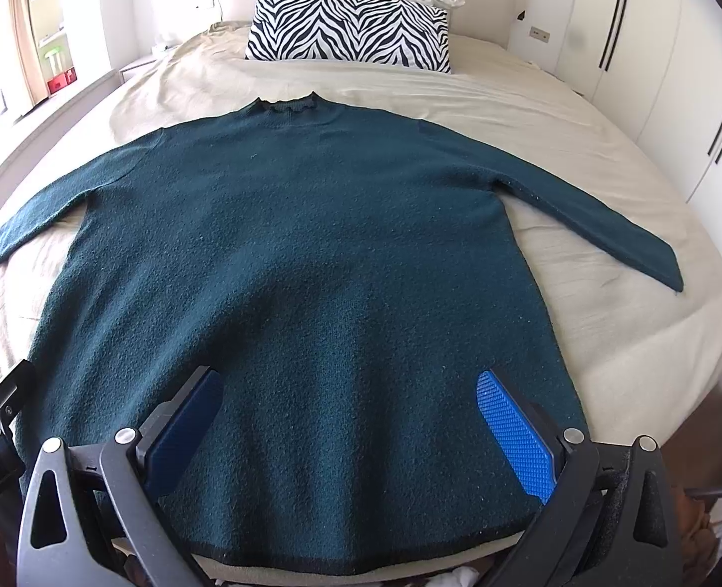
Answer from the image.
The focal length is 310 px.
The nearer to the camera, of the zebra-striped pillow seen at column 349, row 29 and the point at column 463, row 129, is the point at column 463, row 129.
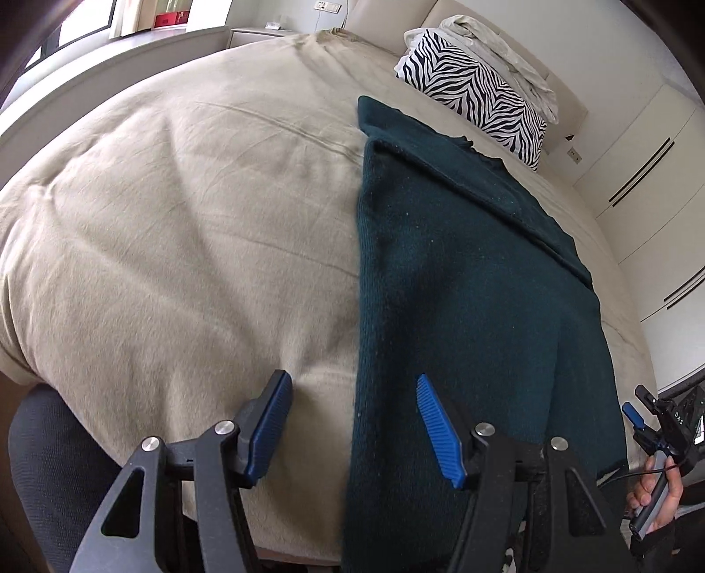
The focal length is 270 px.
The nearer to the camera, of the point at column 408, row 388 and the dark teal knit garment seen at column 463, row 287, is the point at column 408, row 388.
